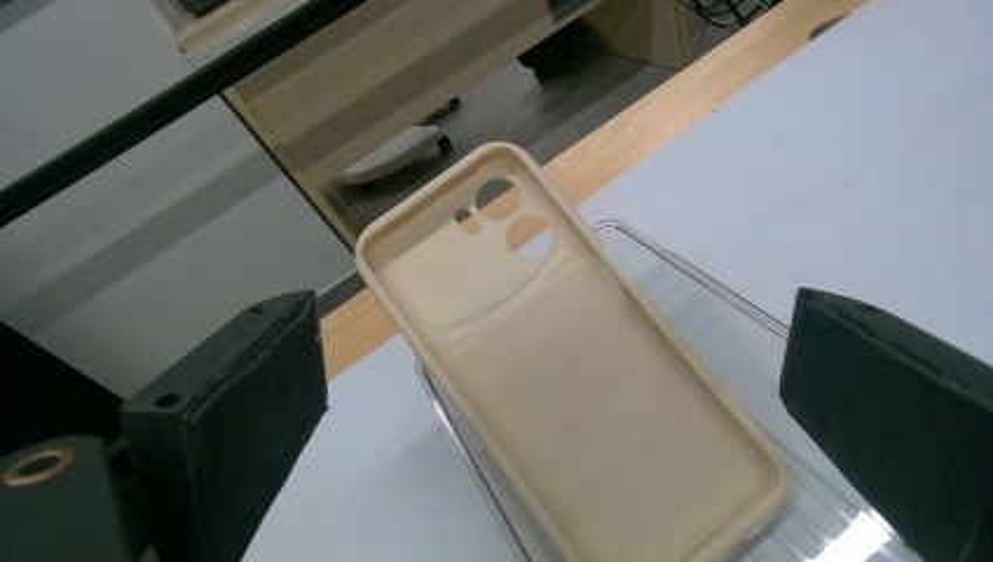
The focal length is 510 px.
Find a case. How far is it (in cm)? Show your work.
Position in the image: (640, 462)
Edge pixels: (481, 439), (651, 311)
Size in the image = sqrt((651 - 481)**2 + (439 - 311)**2) = 213 px
Actual size ~ 7.9 cm
Depth = focal length * actual size / size in the image = 510 * 7.9 / 213 = 18.9 cm
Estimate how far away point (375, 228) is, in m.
0.203
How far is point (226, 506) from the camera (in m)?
0.065
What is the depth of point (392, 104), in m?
1.300
